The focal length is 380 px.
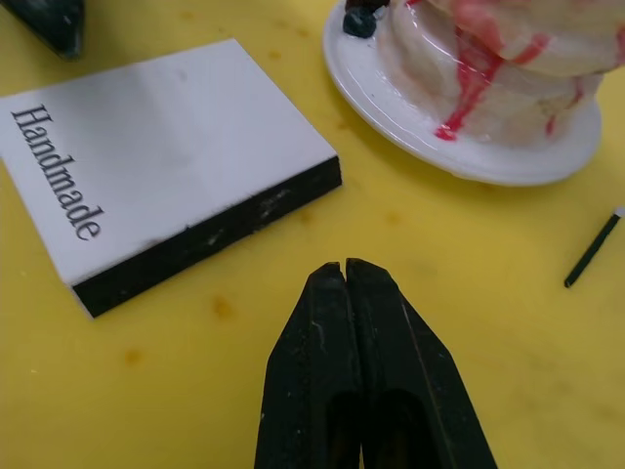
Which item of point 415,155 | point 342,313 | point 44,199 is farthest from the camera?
point 415,155

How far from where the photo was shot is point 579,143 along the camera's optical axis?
14.7 cm

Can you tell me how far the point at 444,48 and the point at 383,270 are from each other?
79 millimetres

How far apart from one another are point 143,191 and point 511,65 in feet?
0.38

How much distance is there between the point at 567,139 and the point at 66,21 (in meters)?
0.18

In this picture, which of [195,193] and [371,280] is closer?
[371,280]

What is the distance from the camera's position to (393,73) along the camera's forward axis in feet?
0.46

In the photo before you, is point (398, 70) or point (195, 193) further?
point (398, 70)

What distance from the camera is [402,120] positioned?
0.451ft

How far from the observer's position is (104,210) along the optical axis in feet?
0.34

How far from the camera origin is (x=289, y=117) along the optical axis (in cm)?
13.4

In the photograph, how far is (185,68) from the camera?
13.5 centimetres

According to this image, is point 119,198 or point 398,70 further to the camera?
point 398,70

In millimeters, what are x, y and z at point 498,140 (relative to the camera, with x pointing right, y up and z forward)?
(64, 32, 132)

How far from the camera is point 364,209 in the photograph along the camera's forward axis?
135 millimetres

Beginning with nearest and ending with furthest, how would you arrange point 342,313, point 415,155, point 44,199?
point 342,313 < point 44,199 < point 415,155

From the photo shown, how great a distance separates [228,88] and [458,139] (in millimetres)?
83

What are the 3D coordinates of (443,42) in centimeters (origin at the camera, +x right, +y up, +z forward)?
(4.2, 6.1, 12.1)

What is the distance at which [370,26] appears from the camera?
15.2cm

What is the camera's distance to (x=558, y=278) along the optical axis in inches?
5.33

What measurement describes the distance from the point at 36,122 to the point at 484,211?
0.500 feet

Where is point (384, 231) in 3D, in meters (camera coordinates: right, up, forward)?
(0.024, 0.001, 0.133)

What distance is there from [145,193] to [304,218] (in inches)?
1.95
